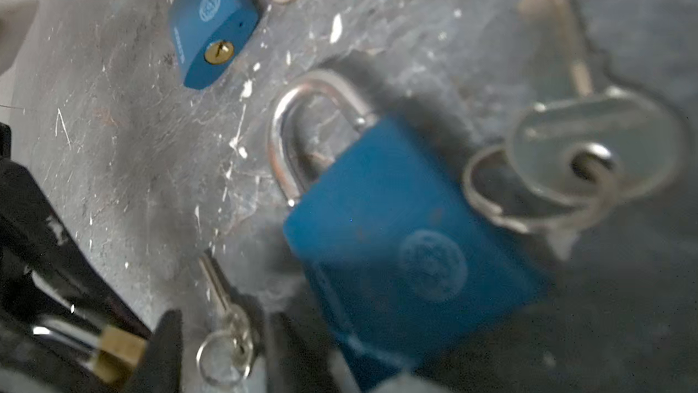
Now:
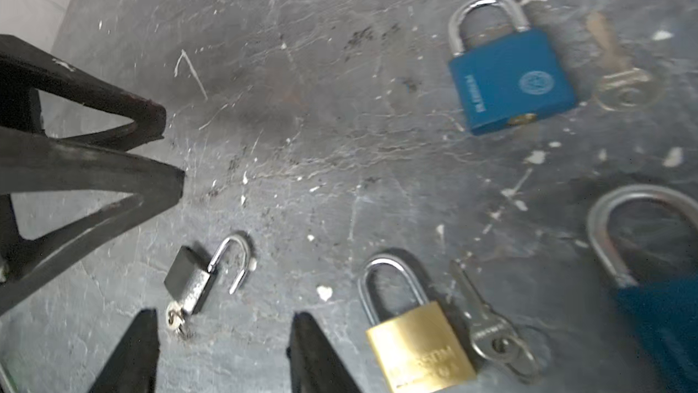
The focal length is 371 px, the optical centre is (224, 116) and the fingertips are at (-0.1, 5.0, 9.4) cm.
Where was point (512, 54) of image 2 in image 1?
out of view
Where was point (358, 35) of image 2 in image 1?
[139, 29]
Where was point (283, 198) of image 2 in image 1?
[111, 229]
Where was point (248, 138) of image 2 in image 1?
[90, 175]
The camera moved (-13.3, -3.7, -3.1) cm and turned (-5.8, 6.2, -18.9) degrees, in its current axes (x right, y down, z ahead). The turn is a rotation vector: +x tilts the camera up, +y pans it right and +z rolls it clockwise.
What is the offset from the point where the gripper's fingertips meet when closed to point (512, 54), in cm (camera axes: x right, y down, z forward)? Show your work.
Match in image 1: out of view, so can't triangulate
Depth by eye ≈ 16.1 cm
Right of the camera ≈ 12.6 cm
Down from the camera ≈ -2.5 cm
From the fingertips = (right, down, depth) - fingertips = (12.6, -2.5, 16.1) - (-0.1, 5.0, 9.4) = (12.7, -7.5, 6.7) cm
If I closed now, would that point be between the fingertips? no
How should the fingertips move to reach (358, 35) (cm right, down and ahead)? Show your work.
Match in image 1: (139, 29)
Lens distortion: small
With the camera's turn undone = (139, 29) rotated by (5.8, -6.2, 18.9) degrees = (134, -46)
Parallax in x = 134 - 358 = -224 px
Pixels from centre = 134 - 224 = -90 px
Depth = (focal length × move right - pixels from centre × move ahead) / parallax = (371 × (-13.3) - (-90) × (-3.1)) / (-224) = (-4934.3 - 279) / (-224) = -5213.3 / (-224) = 23.3 cm
Right of the camera ≈ 8.5 cm
Down from the camera ≈ -4.8 cm
From the fingertips = (right, down, depth) - fingertips = (8.5, -4.8, 23.3) - (-0.1, 5.0, 9.4) = (8.6, -9.8, 13.9) cm
If I closed now, would that point be between the fingertips? no
